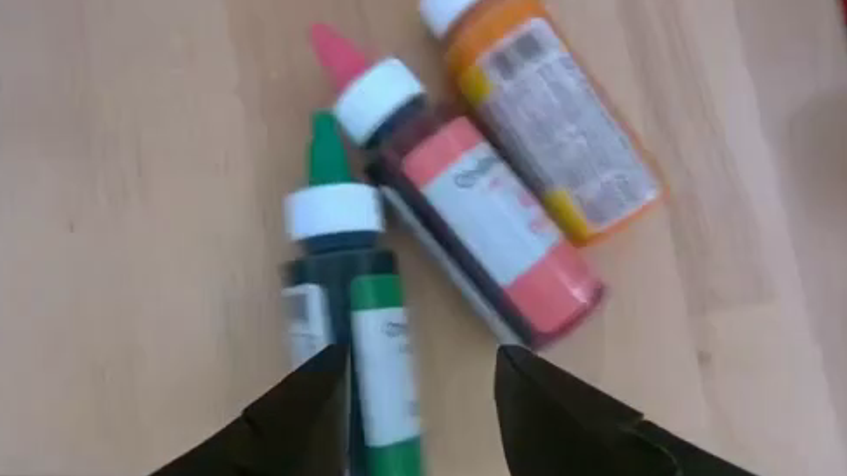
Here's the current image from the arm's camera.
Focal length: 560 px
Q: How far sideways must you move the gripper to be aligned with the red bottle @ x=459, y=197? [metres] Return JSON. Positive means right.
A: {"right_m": 0.016}
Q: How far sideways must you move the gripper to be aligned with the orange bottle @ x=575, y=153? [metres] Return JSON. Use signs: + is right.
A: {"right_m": 0.052}
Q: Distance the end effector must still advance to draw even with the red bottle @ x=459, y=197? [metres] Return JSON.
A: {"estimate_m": 0.064}
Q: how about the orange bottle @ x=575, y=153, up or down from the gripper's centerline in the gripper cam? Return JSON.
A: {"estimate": "up"}
